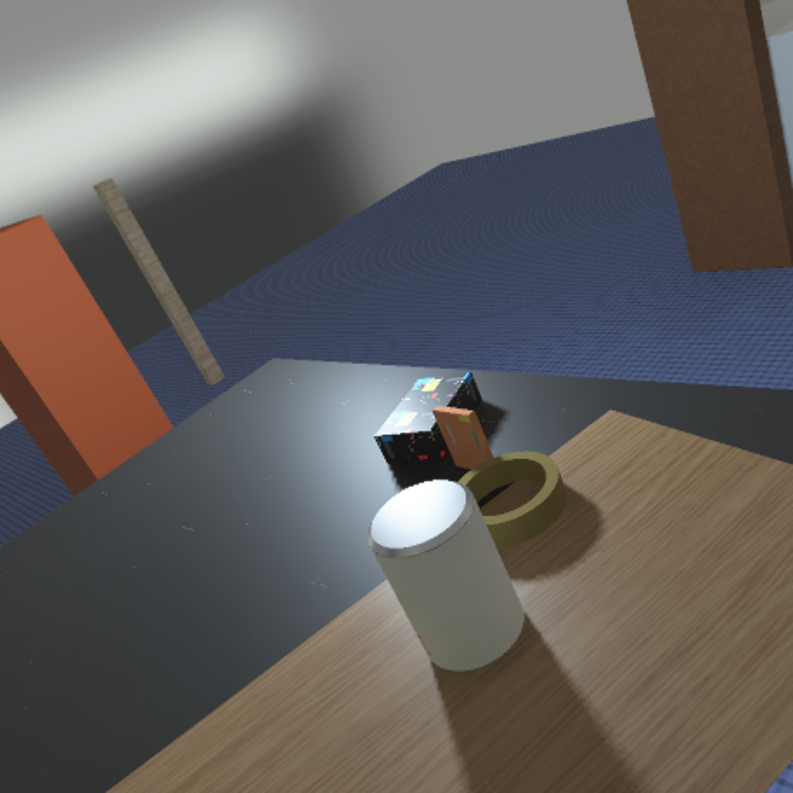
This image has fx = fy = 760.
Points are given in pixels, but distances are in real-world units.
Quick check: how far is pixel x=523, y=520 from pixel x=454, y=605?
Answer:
134mm
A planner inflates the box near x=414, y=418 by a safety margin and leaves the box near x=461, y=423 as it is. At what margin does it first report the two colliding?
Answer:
21mm
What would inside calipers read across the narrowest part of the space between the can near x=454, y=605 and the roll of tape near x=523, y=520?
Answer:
50mm
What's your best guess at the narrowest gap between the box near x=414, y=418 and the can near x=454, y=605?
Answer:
206mm
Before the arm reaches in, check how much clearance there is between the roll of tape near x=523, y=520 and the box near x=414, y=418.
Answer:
79mm
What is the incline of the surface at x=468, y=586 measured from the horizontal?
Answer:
90 degrees
